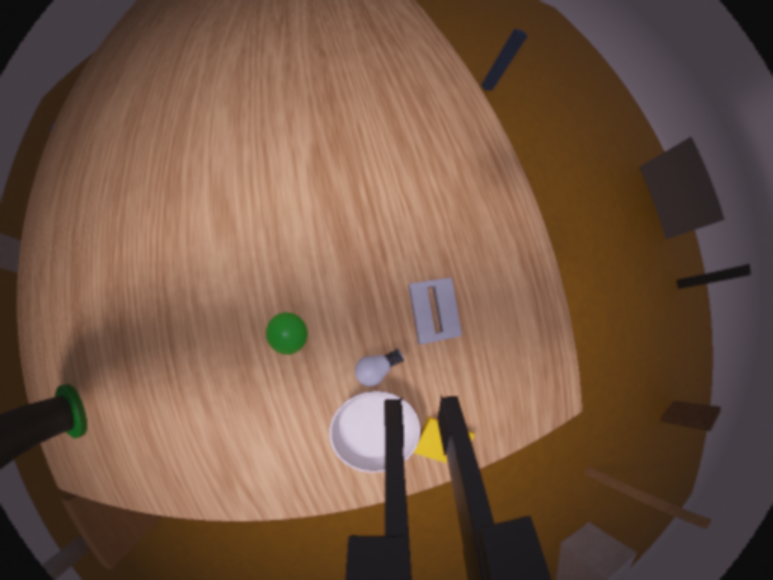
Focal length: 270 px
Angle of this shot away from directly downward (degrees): 11 deg
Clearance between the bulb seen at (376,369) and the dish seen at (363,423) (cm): 0.6 cm
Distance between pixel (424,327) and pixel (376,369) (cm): 7.0 cm
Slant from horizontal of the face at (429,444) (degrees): 1 deg
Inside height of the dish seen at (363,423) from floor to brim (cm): 1.9 cm
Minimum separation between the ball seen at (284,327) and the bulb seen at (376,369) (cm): 5.4 cm
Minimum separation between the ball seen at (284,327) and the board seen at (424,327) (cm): 11.2 cm
